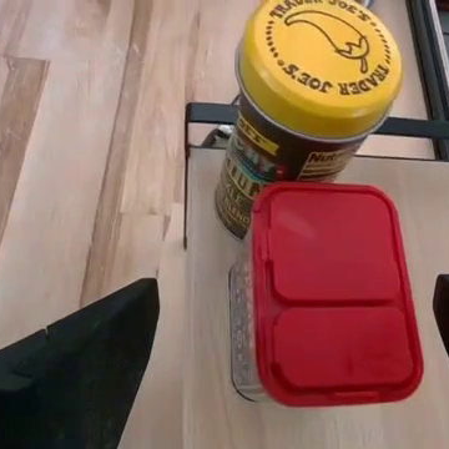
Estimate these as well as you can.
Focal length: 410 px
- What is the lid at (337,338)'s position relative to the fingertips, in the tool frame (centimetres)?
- right by 1.0 centimeters; down by 1.2 centimeters; back by 0.2 centimeters
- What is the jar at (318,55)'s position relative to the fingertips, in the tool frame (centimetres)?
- right by 0.5 centimeters; up by 6.0 centimeters; forward by 2.7 centimeters
